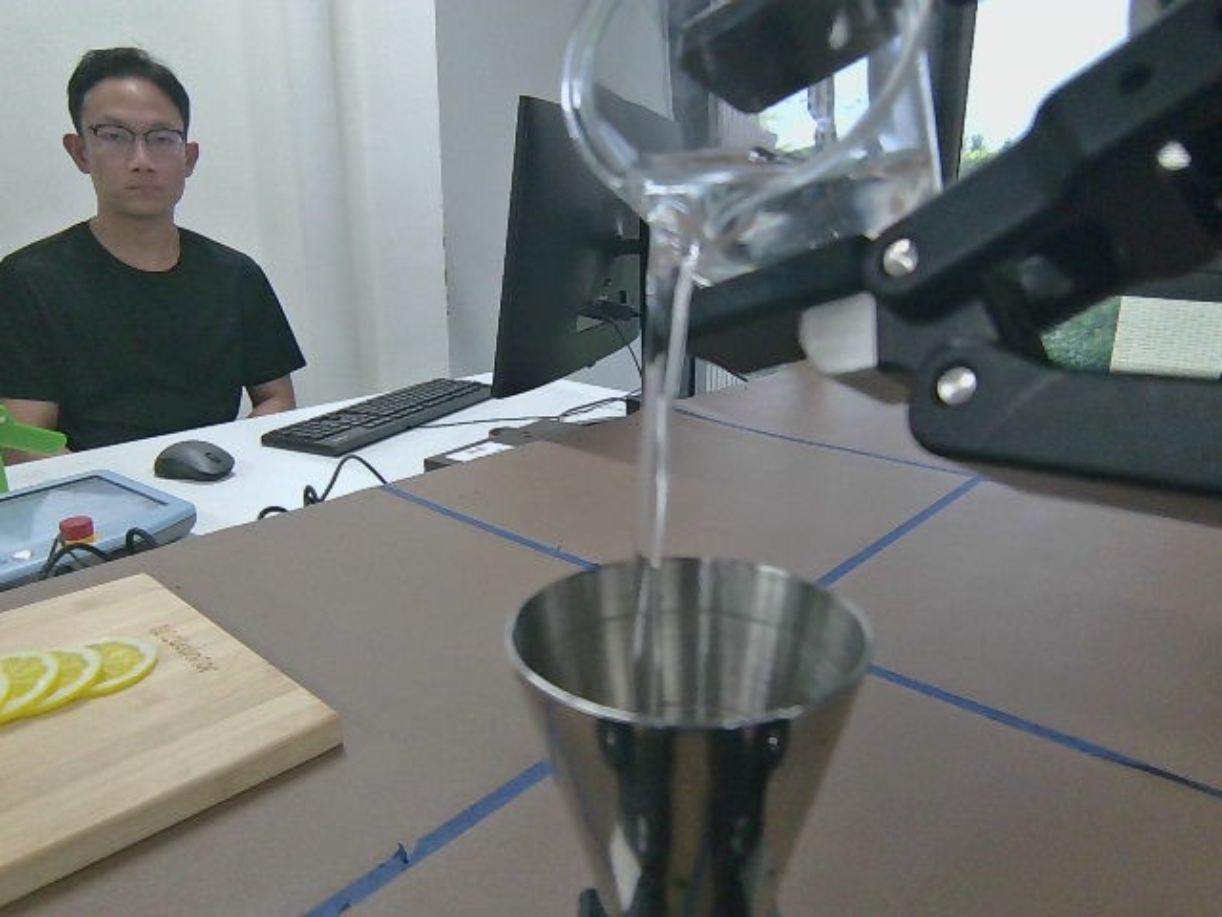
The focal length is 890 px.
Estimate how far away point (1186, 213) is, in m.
0.107
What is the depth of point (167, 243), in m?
1.556
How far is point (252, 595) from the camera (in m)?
0.587
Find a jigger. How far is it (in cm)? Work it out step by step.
Location: (728, 820)
Edges: (547, 737), (837, 737)
Size in the image = 837 - 547 = 290 px
True size ≈ 6.4 cm
Distance = focal length * true size / size in the image = 890 * 6.4 / 290 = 19.6 cm
